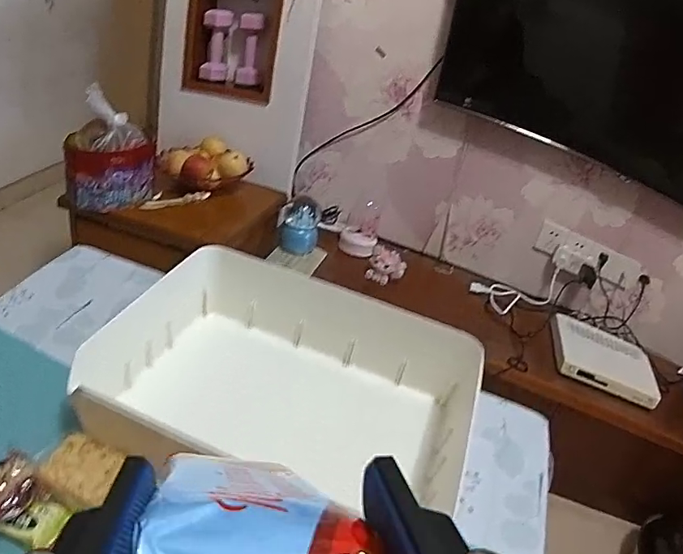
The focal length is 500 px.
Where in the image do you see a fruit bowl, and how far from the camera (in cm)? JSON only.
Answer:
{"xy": [205, 165], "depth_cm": 119.2}

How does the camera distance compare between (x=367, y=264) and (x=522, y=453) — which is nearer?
(x=522, y=453)

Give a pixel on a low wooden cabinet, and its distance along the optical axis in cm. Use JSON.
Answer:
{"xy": [623, 428], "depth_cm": 106.6}

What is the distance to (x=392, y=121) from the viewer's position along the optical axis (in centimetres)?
133.6

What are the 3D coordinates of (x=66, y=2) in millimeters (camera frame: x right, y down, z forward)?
(-1257, -1412, 1888)

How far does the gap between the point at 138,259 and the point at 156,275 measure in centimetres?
59.3

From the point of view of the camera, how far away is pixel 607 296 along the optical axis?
134.2cm

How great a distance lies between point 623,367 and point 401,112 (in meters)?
0.899

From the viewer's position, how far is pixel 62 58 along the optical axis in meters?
2.036

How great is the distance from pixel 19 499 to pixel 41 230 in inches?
76.75

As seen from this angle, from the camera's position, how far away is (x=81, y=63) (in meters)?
2.185

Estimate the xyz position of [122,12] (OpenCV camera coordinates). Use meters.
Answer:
(-1.140, -1.531, 2.299)

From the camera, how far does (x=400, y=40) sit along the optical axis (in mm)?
1224

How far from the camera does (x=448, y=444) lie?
41.4 cm

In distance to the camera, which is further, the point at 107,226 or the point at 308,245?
the point at 308,245

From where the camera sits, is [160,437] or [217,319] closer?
[160,437]

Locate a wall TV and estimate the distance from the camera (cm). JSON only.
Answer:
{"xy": [623, 80], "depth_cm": 103.3}

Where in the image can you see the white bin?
(128,404)

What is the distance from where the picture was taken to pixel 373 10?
1.204 metres

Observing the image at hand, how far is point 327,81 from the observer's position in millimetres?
1335

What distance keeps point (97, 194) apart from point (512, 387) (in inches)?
42.50
